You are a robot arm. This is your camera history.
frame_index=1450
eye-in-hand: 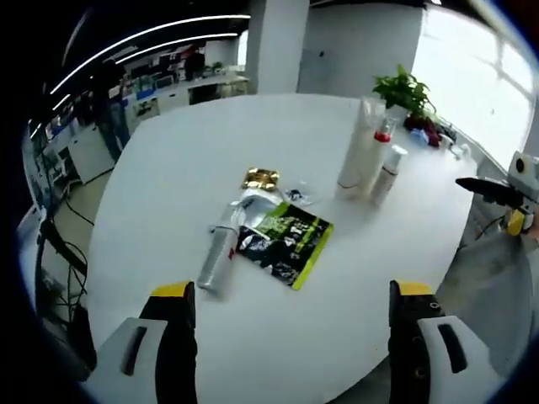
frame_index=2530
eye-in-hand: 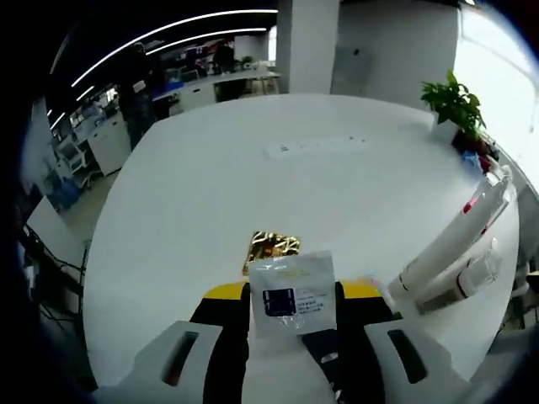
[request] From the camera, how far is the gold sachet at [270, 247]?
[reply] 22 centimetres
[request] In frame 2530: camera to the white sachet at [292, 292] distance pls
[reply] 11 centimetres
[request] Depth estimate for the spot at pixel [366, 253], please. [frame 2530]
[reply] 22 centimetres
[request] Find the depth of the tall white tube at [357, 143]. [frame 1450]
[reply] 23 centimetres
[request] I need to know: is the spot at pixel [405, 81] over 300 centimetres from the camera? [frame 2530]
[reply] no
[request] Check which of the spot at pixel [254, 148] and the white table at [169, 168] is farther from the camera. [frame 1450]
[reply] the spot at pixel [254, 148]
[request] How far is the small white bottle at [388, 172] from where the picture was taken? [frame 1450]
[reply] 25 centimetres
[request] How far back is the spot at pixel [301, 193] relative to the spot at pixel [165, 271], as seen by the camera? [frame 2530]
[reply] 10 centimetres
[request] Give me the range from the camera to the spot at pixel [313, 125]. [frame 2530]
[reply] 49 centimetres
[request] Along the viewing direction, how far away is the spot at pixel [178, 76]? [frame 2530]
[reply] 228 centimetres
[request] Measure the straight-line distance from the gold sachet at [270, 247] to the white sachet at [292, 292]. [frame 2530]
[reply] 12 centimetres
